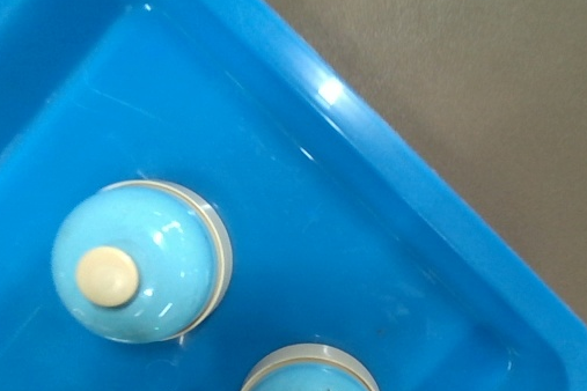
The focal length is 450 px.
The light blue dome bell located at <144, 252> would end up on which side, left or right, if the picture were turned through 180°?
Right

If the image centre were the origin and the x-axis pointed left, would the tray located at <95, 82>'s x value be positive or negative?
Positive

